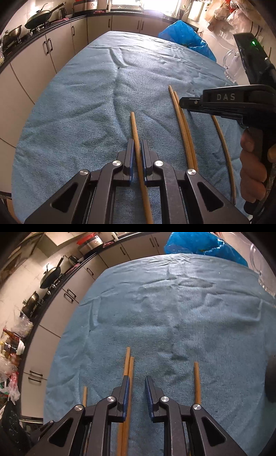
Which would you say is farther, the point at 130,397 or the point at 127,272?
the point at 127,272

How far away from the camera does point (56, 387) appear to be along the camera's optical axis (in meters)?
0.194

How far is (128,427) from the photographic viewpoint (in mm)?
112

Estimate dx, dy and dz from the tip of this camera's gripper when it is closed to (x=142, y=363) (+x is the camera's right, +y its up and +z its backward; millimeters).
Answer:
(7, 21, -10)

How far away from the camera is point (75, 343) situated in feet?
0.705

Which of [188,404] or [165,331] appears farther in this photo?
[165,331]

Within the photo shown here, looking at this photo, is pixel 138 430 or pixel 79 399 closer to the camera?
pixel 138 430

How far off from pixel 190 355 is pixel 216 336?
0.049 metres

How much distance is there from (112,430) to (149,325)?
0.168 metres

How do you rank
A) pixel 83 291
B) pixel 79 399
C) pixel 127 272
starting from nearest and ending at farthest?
1. pixel 79 399
2. pixel 127 272
3. pixel 83 291

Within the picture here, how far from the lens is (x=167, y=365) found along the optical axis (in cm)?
12.5

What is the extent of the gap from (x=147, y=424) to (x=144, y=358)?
8.6cm

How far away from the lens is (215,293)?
5.10 inches

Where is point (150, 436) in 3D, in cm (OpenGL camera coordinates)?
(1.8, -10.4, -9.9)

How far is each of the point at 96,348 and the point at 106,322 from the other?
2.15 inches

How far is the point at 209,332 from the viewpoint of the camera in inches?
4.62

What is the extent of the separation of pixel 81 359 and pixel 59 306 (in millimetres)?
852

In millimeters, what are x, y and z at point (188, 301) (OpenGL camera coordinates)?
(86, 82, -146)

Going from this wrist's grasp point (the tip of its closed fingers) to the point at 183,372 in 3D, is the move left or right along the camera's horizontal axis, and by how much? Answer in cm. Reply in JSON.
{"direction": "right", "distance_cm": 5.5}

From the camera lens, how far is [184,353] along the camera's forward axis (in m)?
0.122

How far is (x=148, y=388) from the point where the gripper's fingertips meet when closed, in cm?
3.3

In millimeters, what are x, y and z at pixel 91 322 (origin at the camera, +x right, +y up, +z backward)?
(-99, 64, -217)

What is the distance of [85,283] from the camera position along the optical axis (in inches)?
34.51

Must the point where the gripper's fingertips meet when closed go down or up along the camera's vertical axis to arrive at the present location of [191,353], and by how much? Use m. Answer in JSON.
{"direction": "up", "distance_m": 0.034}

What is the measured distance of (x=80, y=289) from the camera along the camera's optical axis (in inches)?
33.07

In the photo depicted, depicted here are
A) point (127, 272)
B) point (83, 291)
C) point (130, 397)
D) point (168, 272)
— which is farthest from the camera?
point (83, 291)

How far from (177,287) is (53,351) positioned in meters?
0.951
